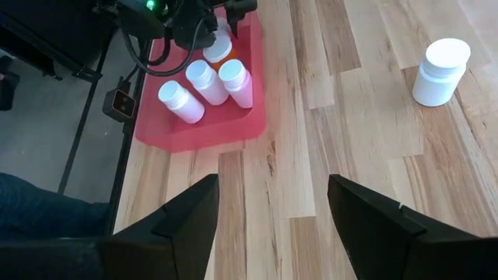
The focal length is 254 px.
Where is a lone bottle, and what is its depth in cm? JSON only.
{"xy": [442, 72], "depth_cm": 24.4}
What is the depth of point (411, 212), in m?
0.071
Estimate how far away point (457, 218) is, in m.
0.245
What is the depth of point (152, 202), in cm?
38.9
